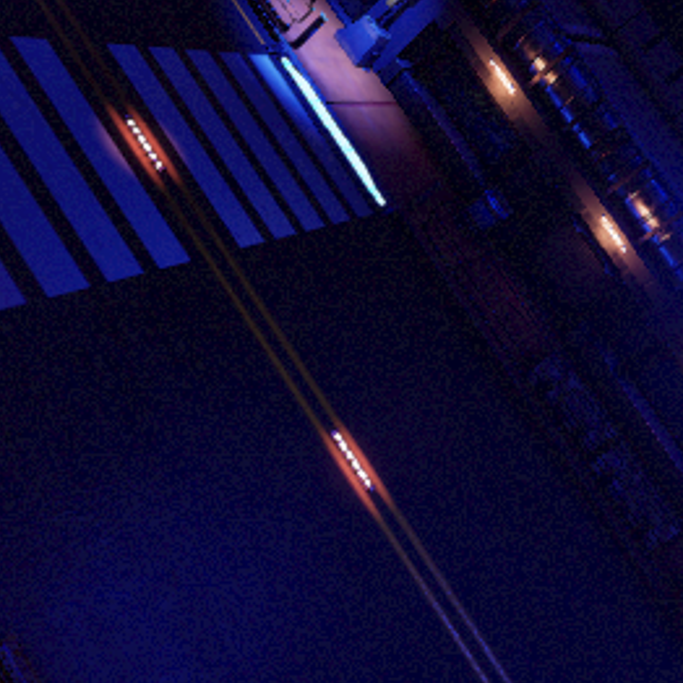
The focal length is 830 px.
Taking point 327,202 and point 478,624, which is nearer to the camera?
point 478,624

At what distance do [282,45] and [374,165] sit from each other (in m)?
3.60

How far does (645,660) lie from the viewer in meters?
17.2

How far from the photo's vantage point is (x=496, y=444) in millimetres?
17571

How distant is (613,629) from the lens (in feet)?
55.7

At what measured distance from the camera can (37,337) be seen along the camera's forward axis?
11.2 meters

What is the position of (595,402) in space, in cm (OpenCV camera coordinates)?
(589, 137, 1873)

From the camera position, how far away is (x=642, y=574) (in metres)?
18.8

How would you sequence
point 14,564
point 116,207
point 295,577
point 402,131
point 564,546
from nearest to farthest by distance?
point 14,564 → point 295,577 → point 116,207 → point 564,546 → point 402,131

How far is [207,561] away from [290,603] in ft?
4.56

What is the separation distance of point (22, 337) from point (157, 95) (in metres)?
6.55

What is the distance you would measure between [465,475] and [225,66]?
9976 millimetres

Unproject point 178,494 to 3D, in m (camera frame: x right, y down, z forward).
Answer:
(-2.08, 1.97, 11.42)

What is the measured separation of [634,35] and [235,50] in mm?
9545

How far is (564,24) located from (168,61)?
26.1 ft

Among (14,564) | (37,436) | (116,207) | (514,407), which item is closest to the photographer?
(14,564)

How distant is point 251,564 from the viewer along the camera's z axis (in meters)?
11.6

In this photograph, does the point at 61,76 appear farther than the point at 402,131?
No

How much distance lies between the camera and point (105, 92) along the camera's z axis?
14.7 metres

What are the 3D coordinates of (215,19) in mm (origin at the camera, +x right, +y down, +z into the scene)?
(-2757, -7280, 18679)

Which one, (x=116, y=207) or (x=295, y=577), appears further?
(x=116, y=207)

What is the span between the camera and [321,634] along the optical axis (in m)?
11.8

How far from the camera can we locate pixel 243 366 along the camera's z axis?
13519 millimetres
